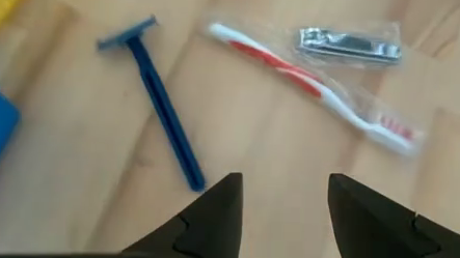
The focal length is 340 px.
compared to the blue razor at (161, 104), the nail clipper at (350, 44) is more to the right in this shot.
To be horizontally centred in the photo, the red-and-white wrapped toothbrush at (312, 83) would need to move left.
